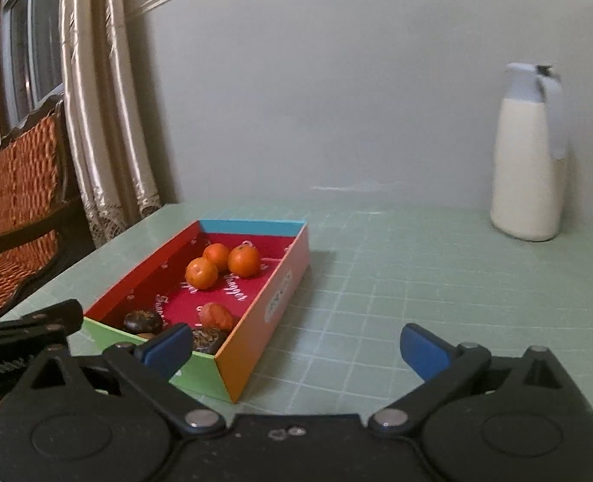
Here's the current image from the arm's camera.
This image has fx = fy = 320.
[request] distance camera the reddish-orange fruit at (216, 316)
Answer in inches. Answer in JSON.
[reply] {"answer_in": 11.5}
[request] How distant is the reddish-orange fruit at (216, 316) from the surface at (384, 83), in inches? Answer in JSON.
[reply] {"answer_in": 18.7}
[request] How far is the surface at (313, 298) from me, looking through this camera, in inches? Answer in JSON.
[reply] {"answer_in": 14.0}
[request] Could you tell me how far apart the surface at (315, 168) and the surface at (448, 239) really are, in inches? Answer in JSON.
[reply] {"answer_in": 11.9}
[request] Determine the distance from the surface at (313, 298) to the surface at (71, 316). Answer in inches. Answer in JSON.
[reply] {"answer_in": 10.3}
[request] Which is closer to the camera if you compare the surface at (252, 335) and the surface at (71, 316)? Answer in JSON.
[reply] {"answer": "surface at (71, 316)"}
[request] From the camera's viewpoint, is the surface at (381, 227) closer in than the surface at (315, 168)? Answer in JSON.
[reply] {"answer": true}
